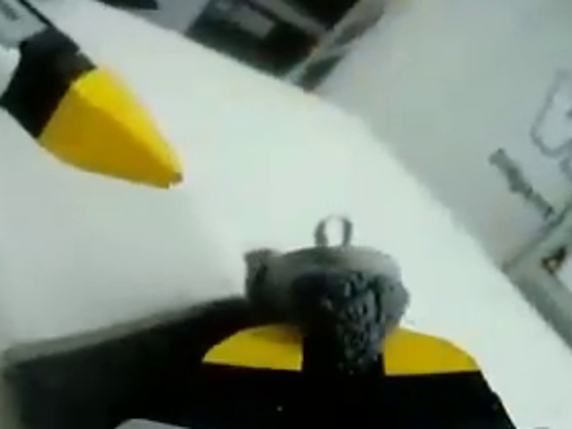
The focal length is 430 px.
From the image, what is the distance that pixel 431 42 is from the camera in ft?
8.075

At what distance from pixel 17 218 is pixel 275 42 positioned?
2455 millimetres

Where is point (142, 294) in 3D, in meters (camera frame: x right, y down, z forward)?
(-0.080, 0.047, 0.235)

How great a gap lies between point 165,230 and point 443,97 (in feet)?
8.359

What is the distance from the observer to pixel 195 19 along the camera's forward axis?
6.400 ft

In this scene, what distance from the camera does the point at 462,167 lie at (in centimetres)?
249.5

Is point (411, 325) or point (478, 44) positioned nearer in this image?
point (411, 325)

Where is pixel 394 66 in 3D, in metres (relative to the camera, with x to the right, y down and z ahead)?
(0.690, -0.929, 2.595)

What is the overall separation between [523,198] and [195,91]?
2.367 meters

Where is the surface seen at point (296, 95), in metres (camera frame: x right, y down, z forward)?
(0.019, -0.227, 0.813)

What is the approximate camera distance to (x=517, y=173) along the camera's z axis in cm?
232.4

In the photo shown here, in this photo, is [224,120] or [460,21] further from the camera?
[460,21]

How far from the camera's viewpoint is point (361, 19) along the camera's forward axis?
246.5 centimetres

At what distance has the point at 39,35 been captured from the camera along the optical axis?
113mm

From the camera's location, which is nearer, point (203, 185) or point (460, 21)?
point (203, 185)

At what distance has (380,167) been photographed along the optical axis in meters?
0.857

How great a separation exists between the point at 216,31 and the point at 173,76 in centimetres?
183.6

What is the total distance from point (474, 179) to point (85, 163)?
8.610 ft

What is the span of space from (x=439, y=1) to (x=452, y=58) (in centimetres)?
39.0

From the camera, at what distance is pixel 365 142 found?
0.929 metres

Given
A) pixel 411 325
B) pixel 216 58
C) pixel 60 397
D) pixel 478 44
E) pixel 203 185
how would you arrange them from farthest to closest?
pixel 478 44, pixel 216 58, pixel 411 325, pixel 203 185, pixel 60 397

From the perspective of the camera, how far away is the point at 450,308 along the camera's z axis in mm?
538

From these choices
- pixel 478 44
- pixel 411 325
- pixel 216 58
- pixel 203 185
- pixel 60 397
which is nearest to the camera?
pixel 60 397
